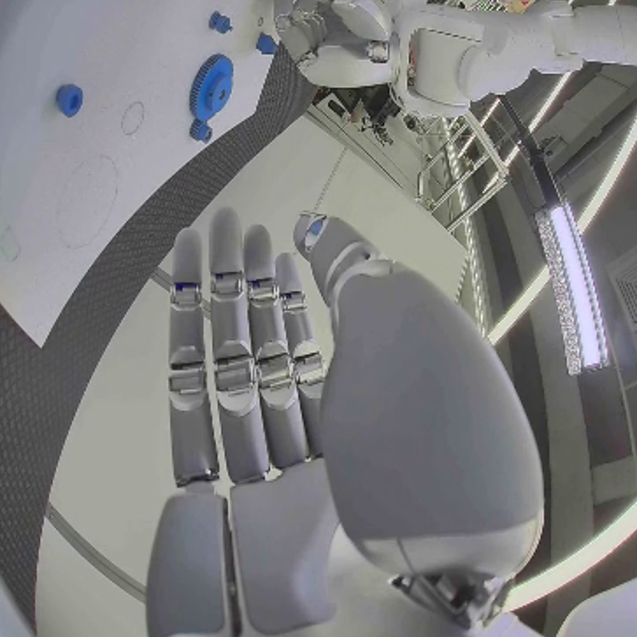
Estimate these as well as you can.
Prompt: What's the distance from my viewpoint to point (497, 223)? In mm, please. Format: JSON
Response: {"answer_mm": 2305}

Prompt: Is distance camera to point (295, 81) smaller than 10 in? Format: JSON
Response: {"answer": false}

